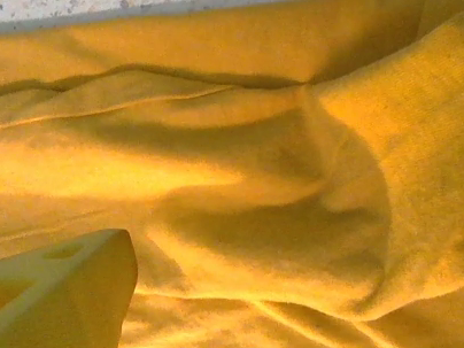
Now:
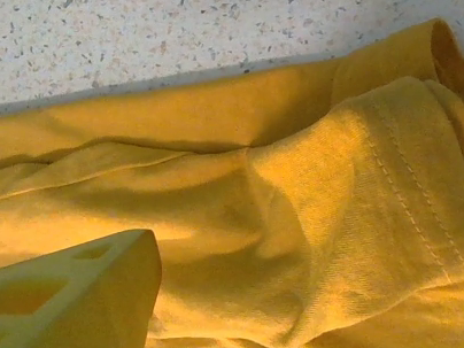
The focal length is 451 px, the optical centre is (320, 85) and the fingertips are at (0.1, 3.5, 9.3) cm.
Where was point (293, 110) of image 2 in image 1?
[365, 44]
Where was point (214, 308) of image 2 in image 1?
[265, 266]
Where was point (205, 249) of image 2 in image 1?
[251, 199]
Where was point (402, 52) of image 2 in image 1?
out of view
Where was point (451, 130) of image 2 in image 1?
out of view
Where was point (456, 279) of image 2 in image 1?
out of view
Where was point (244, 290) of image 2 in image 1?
[305, 246]
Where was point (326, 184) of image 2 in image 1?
[430, 116]
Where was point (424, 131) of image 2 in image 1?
out of view
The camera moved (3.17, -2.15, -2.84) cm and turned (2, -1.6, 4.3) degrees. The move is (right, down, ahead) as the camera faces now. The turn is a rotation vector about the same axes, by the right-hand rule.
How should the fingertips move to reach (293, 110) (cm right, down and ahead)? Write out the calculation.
In image 1: (365, 44)
Lens distortion: small
Corrected for the turn = (365, 44) rotated by (-2, 1.6, -4.3) degrees = (375, 56)
Parallax in x = 375 − 293 = 82 px
Pixels from centre = 375 − 320 = 55 px
Depth = (focal length × move right − pixels from centre × move ahead) ÷ parallax = (451 × 3.17 − 55 × (-2.84)) ÷ 82 = (1429.67 − (-156.2)) ÷ 82 = 1585.87 ÷ 82 = 19.3 cm
Right of the camera = (x − centre x) × depth ÷ focal length = (293 − 320) × 19.3 ÷ 451 = -1.2 cm
Down from the camera = (y − centre y) × depth ÷ focal length = (110 − 85) × 19.3 ÷ 451 = 1.1 cm
Offset = (right, down, depth) − fingertips = (-1.2, 1.1, 19.3) − (0.1, 3.5, 9.3) = (-1.3, -2.4, 10.0) cm
Between the fingers? no
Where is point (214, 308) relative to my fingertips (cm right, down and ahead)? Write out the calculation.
In image 1: (265, 266)
Lens distortion: small
Corrected for the turn = (265, 266) rotated by (-2, 1.6, -4.3) degrees = (291, 287)
Parallax in x = 291 − 214 = 77 px
Pixels from centre = 291 − 320 = -29 px
Depth = (focal length × move right − pixels from centre × move ahead) ÷ parallax = (451 × 3.17 − (-29) × (-2.84)) ÷ 77 = (1429.67 − 82.36) ÷ 77 = 1347.31 ÷ 77 = 17.5 cm
Right of the camera ≈ -4.2 cm
Down from the camera ≈ 8.8 cm
Offset = (right, down, depth) − fingertips = (-4.2, 8.8, 17.5) − (0.1, 3.5, 9.3) = (-4.3, 5.3, 8.2) cm
Between the fingers? no
